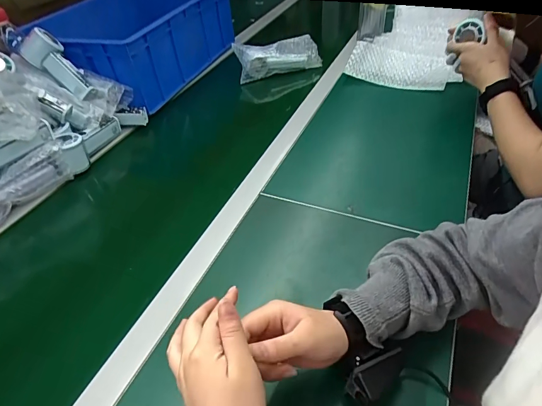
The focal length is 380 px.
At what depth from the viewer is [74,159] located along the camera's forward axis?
0.665m

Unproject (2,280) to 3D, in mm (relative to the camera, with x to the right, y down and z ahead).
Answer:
(-438, 126, 619)

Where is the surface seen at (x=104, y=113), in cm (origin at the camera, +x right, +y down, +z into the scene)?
(-33.3, -17.9, 76.3)

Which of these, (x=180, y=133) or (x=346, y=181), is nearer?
(x=346, y=181)

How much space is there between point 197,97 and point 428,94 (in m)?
0.522

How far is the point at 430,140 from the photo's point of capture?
0.839 metres

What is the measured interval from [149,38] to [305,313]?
738 mm

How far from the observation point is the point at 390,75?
2.628ft

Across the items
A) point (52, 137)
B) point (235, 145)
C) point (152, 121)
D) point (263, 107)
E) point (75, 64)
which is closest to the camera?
point (52, 137)

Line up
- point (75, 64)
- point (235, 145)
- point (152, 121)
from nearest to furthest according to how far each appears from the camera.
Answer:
point (75, 64), point (152, 121), point (235, 145)

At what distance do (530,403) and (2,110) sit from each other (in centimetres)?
73.3

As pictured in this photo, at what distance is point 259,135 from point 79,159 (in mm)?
552

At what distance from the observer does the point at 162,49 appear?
2.936 feet

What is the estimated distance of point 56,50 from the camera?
753mm

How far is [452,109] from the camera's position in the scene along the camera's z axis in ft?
2.615

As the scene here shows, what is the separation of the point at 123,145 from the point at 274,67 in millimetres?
396

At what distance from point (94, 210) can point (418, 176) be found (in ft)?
2.354

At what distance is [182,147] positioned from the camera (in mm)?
1109

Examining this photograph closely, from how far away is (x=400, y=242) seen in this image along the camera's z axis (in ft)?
1.381

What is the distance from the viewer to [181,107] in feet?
3.115

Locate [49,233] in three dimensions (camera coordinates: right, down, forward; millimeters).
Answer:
(-401, 55, 688)

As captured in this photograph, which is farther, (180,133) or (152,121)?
(180,133)

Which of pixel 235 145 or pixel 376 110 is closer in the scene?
pixel 376 110
